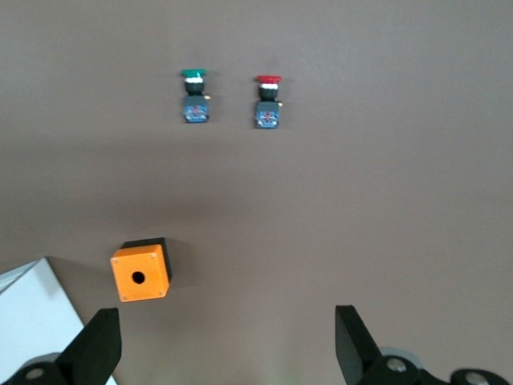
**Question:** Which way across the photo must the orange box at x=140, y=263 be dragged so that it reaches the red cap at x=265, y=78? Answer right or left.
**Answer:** right

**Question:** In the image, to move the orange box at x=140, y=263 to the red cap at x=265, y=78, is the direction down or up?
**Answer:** up

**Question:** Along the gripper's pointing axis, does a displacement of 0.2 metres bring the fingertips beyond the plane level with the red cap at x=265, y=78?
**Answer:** No.

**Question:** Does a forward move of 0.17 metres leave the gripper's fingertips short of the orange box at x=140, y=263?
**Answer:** Yes.

